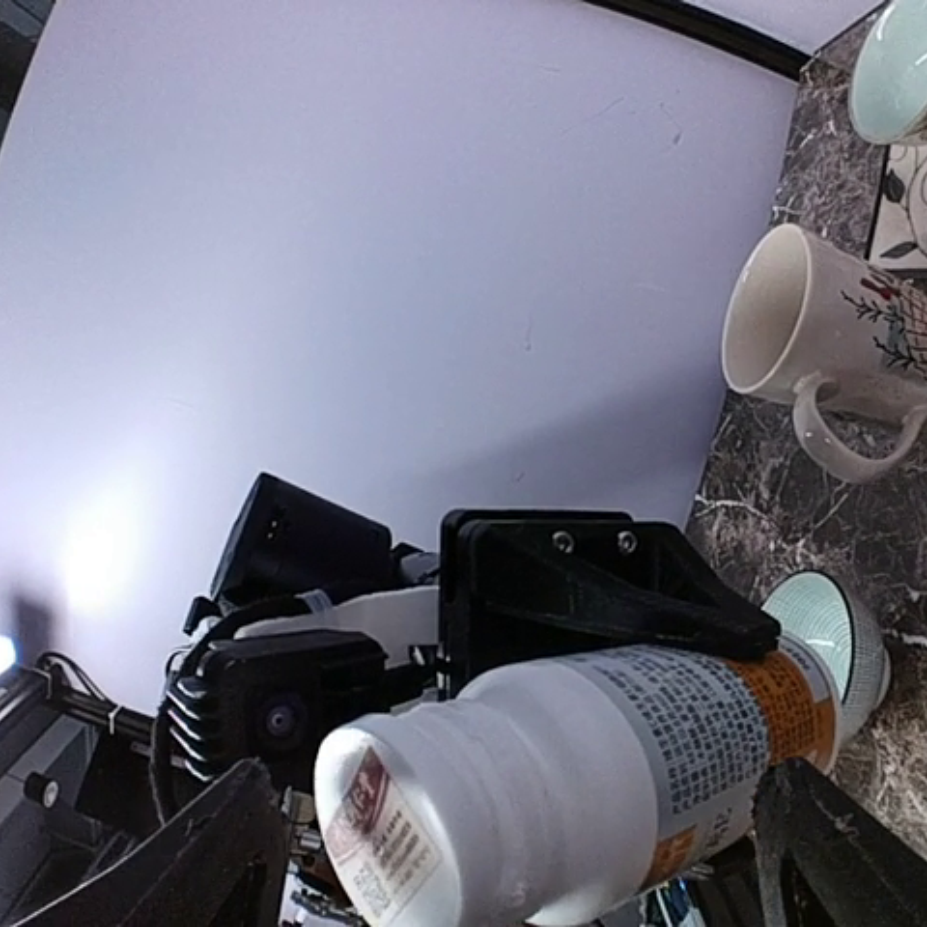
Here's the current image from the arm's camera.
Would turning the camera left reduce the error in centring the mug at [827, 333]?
no
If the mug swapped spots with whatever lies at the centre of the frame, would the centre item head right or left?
right
